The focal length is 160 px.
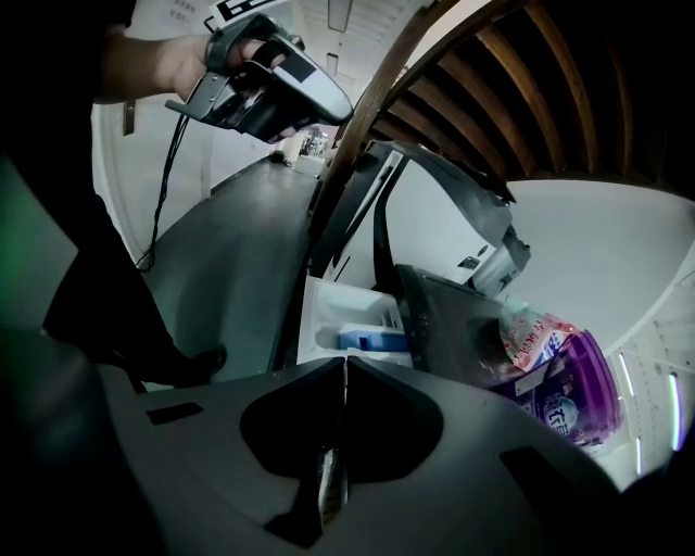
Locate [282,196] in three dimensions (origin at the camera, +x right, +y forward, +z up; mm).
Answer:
(-852, 2009, 1105)

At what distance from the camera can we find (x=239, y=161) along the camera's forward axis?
69.72 inches

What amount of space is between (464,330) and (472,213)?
32.9cm

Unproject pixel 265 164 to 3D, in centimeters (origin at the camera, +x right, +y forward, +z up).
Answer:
(-155.6, 262.3, 219.3)

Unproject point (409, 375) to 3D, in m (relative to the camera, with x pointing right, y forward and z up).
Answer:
(0.032, 0.072, -0.049)

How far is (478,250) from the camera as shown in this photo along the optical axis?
1.506ft

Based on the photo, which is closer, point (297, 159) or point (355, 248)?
point (355, 248)

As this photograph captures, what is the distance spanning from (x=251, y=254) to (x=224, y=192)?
1135 millimetres

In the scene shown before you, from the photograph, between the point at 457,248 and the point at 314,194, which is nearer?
the point at 457,248

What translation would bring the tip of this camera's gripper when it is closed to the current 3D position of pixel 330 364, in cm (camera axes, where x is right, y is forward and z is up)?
(-0.2, -1.1, -0.1)

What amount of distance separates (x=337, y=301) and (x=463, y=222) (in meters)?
0.399

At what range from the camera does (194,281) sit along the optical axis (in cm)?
82.8

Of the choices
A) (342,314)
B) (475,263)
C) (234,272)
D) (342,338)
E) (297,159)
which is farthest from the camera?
(297,159)

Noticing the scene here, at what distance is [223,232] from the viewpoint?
1180 mm

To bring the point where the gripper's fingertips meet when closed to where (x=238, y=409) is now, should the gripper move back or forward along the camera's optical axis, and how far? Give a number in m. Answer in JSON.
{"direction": "back", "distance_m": 0.066}

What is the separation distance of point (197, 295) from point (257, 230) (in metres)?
0.805

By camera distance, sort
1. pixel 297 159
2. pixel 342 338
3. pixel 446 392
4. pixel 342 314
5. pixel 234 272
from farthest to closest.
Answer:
pixel 297 159
pixel 234 272
pixel 342 314
pixel 342 338
pixel 446 392

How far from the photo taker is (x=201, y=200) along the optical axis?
1.267m

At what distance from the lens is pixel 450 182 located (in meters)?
0.365

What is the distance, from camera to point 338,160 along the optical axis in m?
1.189

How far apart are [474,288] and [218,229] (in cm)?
199.5

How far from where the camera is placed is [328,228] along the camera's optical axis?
36.01 inches

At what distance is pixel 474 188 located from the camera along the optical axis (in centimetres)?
34.9

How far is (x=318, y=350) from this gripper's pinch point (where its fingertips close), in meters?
0.078

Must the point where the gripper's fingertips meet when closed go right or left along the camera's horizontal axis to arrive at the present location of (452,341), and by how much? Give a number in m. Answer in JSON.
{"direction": "right", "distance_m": 0.160}

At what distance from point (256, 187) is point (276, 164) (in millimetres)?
1452

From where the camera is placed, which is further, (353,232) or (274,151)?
(274,151)
